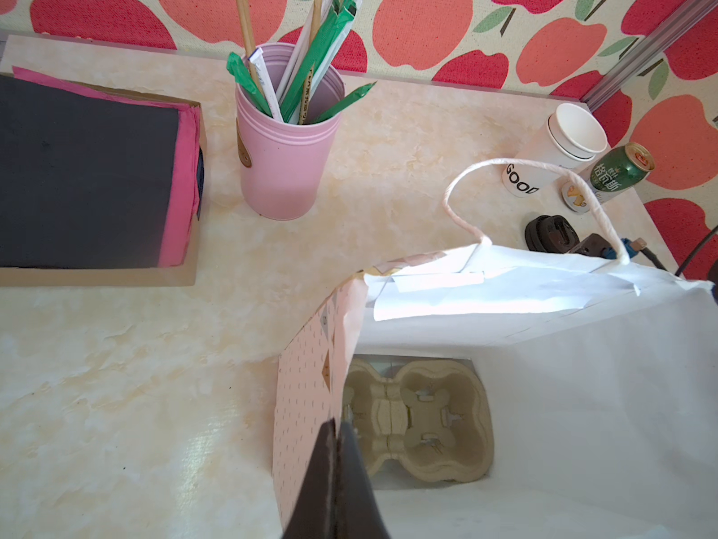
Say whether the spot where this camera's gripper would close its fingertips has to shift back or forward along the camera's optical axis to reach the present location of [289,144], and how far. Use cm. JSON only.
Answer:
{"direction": "forward", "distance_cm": 18.9}

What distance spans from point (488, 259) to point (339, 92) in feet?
0.819

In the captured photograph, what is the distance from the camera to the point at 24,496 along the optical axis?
0.235 metres

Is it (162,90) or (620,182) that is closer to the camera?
(162,90)

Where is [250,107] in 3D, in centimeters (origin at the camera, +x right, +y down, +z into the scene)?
(-9.7, -13.5, 25.8)

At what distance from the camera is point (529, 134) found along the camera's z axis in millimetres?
652

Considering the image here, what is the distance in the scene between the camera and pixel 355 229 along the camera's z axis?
435 mm

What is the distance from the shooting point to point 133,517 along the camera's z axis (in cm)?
25.5

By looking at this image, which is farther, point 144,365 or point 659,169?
point 659,169

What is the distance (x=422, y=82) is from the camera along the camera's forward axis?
2.129 ft

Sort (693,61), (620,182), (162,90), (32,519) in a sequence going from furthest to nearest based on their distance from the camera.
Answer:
(693,61)
(620,182)
(162,90)
(32,519)

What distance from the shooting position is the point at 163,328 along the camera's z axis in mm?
312

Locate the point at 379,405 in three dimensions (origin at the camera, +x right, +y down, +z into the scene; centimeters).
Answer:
(1.9, 12.9, 31.2)

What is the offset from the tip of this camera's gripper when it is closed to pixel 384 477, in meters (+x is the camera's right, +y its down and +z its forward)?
(0.033, 0.152, 0.225)

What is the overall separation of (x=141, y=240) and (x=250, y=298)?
0.126m

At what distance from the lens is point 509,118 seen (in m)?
0.651

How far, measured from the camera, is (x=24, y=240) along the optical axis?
10.15 inches

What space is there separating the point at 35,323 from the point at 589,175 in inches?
31.40

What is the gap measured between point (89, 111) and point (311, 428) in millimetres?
412

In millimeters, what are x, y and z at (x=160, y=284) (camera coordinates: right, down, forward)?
(-220, 15, 317)

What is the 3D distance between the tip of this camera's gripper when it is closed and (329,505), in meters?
0.031

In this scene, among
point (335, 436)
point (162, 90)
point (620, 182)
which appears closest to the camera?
point (335, 436)

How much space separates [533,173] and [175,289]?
558mm

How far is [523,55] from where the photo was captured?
65.7cm

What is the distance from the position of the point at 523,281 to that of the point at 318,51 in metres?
0.259

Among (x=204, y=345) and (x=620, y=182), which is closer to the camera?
(x=204, y=345)

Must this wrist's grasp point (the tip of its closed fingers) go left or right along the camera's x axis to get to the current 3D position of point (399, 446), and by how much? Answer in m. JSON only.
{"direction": "right", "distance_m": 0.047}
